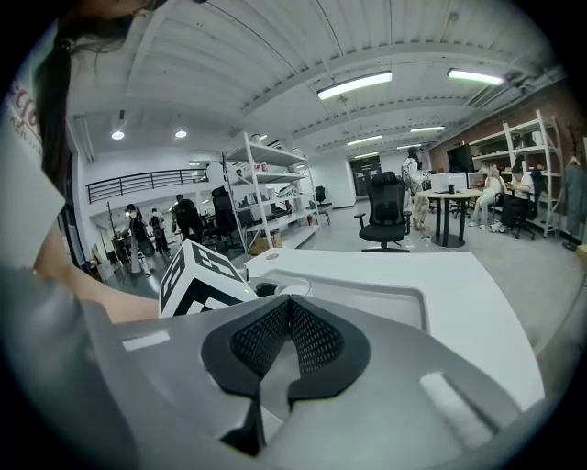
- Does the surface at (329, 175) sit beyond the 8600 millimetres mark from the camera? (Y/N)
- N
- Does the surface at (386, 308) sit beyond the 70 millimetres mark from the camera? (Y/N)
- Y
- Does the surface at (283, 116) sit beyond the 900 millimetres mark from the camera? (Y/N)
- Y
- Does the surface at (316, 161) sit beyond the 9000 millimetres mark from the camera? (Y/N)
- N
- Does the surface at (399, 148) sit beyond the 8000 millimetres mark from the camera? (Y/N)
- N
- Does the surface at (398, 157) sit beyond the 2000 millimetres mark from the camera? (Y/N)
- Y
